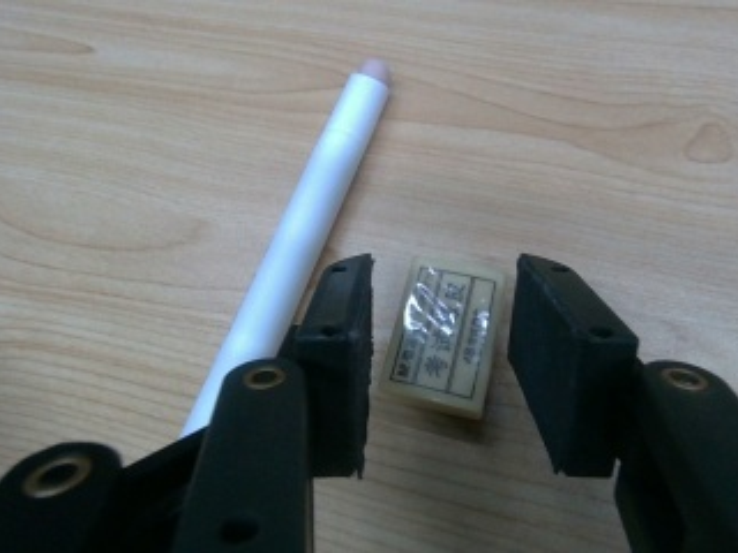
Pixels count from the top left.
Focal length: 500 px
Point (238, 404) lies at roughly 6.6 cm from the camera.
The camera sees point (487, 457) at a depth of 10.7 cm.
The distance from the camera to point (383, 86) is 14.4 cm.
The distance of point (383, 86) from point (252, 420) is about 11.0 cm.
